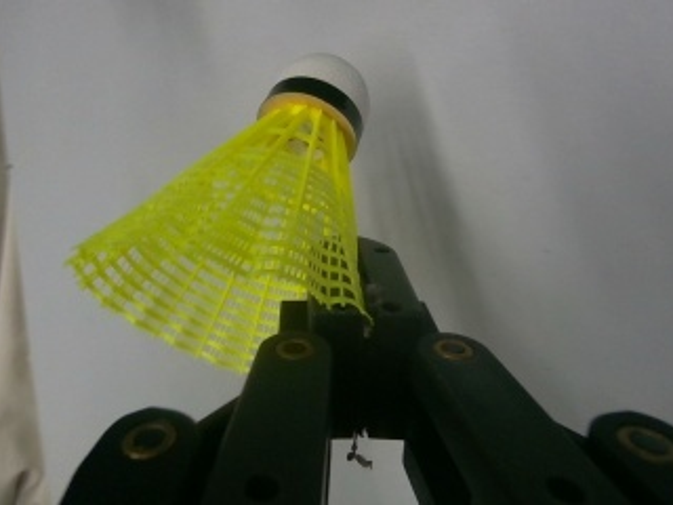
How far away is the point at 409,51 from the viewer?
16.9 cm

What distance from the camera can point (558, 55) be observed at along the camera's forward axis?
156 millimetres

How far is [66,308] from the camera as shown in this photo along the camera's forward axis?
19.4 cm

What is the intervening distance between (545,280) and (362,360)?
0.311 feet

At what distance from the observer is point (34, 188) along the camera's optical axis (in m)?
0.206

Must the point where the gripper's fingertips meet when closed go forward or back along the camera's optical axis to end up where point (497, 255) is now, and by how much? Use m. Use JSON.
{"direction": "forward", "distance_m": 0.041}

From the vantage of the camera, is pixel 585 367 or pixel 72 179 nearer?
pixel 585 367

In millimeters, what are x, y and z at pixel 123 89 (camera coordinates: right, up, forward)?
(-97, 74, 199)

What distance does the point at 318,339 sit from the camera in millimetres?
73

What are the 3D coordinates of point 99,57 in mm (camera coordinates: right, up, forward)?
(-111, 91, 205)

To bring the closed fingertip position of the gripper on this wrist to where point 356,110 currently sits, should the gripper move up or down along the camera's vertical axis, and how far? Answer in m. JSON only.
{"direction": "up", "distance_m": 0.035}

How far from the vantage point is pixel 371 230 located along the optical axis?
16.5cm

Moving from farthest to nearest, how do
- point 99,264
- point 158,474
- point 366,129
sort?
point 366,129, point 99,264, point 158,474

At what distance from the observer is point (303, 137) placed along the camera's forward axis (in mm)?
86

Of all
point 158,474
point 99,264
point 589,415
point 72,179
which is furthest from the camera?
point 72,179

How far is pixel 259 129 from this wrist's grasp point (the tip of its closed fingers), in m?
0.043

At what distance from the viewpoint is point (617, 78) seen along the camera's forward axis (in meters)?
0.151

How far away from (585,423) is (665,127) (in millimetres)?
93

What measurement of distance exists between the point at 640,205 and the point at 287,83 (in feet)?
0.388

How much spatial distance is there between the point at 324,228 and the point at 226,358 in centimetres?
3.6

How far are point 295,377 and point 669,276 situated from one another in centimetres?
13.0

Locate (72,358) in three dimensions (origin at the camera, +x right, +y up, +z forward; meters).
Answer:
(-0.115, -0.046, 0.190)

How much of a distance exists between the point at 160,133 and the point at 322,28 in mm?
80

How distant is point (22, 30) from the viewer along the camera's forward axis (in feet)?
0.721

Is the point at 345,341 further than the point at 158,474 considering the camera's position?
Yes

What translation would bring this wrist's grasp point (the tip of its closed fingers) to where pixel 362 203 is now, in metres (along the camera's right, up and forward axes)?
(0.009, 0.024, 0.054)

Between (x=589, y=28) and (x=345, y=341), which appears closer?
(x=345, y=341)
